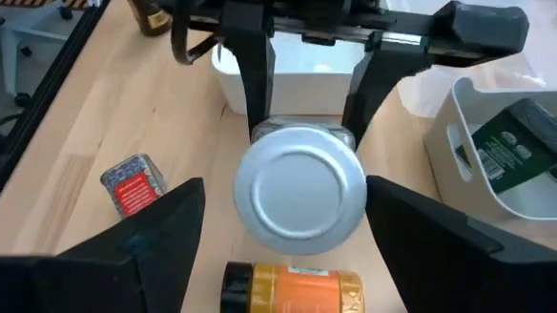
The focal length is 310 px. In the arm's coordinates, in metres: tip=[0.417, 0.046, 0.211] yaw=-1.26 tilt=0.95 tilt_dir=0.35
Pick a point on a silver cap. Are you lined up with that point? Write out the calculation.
Silver cap: pixel (299, 191)
Going straight down, the gripper lands at: (281, 193)
Offset right in the picture ≈ 0.006 m
Offset up in the picture ≈ -0.003 m
Picture right, in the arm's axes = (cos(yaw), sin(yaw)) = (cos(-1.26), sin(-1.26)) = (0.306, -0.952)
Picture up, in the arm's axes = (-sin(yaw), cos(yaw)) = (0.952, 0.306)
Move = offset right * picture right + offset up * picture up = 0.006 * (0.306, -0.952) + (-0.003) * (0.952, 0.306) = (-0.001, -0.007) m
New position = tip + move = (0.417, 0.046) + (-0.001, -0.007) = (0.416, 0.039) m
Length of the move = sqrt((-0.001)^2 + (-0.007)^2) = 0.007 m
Lined up (within 0.02 m)? 0.007 < 0.02, so yes
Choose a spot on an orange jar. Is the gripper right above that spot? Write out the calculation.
Orange jar: pixel (295, 289)
Going straight down, the gripper lands at: (281, 193)
Offset right in the picture ≈ 0.015 m
Offset up in the picture ≈ -0.008 m
Picture right, in the arm's axes = (cos(yaw), sin(yaw)) = (cos(-1.26), sin(-1.26)) = (0.306, -0.952)
Picture up, in the arm's axes = (-sin(yaw), cos(yaw)) = (0.952, 0.306)
Move = offset right * picture right + offset up * picture up = 0.015 * (0.306, -0.952) + (-0.008) * (0.952, 0.306) = (-0.003, -0.017) m
New position = tip + move = (0.417, 0.046) + (-0.003, -0.017) = (0.414, 0.029) m
Length of the move = sqrt((-0.003)^2 + (-0.017)^2) = 0.017 m
Lined up (within 0.02 m)? 0.017 < 0.02, so yes
